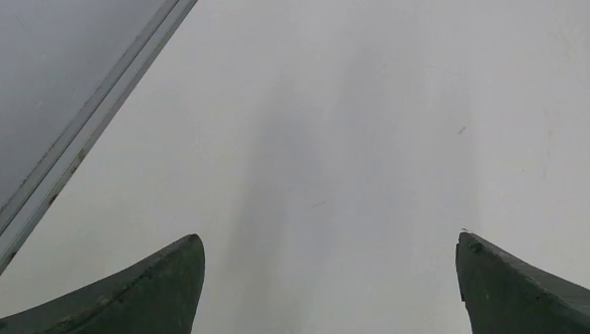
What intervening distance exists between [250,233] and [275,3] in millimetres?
227

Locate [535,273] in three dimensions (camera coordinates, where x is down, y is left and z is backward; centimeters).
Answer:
(2.6, -5.9, -9.9)

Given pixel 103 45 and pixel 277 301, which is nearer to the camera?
pixel 277 301

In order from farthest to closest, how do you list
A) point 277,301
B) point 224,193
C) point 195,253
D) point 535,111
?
point 535,111, point 224,193, point 277,301, point 195,253

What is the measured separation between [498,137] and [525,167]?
29 mm

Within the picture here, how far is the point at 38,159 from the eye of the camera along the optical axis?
13.31 inches

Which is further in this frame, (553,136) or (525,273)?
(553,136)

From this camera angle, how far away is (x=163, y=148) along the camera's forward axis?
0.989 ft

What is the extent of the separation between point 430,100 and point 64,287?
26.4cm

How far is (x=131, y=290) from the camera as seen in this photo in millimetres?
96

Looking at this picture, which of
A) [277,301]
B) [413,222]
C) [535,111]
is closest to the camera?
[277,301]

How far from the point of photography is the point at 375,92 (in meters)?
0.322

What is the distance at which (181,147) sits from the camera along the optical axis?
0.988 ft

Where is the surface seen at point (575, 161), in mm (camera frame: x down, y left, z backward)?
(-4, -189, -275)

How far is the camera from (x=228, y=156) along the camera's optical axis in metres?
0.294

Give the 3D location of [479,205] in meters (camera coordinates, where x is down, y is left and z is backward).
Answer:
(0.024, -0.116, -0.260)

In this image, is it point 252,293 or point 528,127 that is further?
point 528,127

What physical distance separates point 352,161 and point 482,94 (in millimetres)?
119

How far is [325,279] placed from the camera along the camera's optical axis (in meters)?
0.238

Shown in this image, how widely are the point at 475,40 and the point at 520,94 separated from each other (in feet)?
0.211

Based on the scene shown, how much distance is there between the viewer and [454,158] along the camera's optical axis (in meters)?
0.283

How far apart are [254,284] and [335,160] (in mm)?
97

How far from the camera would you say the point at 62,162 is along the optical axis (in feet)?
1.048
